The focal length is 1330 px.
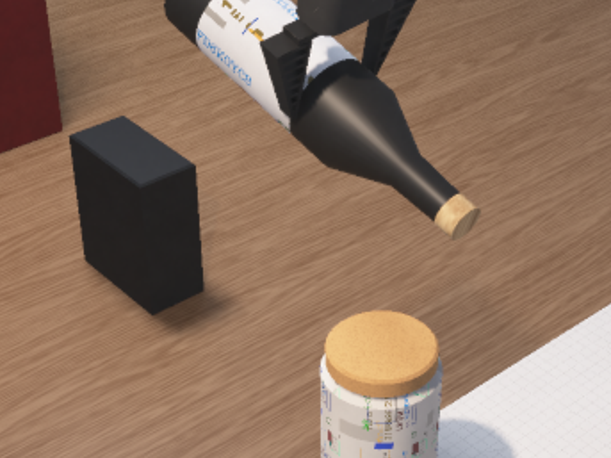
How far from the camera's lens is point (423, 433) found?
85.7cm

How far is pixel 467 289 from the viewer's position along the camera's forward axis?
2.503m

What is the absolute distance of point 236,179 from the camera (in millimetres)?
2824

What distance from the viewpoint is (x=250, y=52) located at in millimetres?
1014

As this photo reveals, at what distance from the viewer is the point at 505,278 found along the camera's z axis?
8.298ft

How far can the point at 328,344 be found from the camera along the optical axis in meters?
0.853
